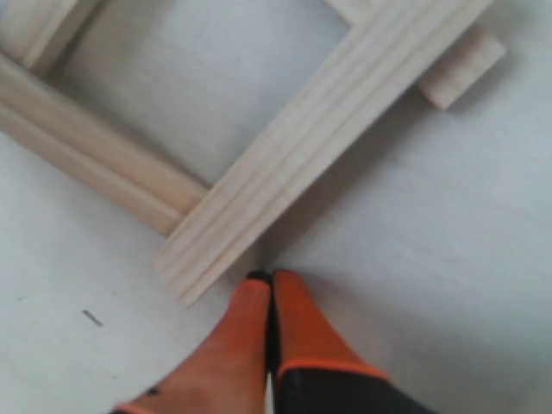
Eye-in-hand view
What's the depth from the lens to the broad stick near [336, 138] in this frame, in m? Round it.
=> 0.10 m.
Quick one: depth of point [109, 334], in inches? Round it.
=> Looks like 6 in.
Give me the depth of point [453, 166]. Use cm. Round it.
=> It's 10 cm away.
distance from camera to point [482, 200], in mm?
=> Looks like 103 mm.
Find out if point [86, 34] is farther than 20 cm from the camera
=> no
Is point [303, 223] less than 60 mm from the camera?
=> no
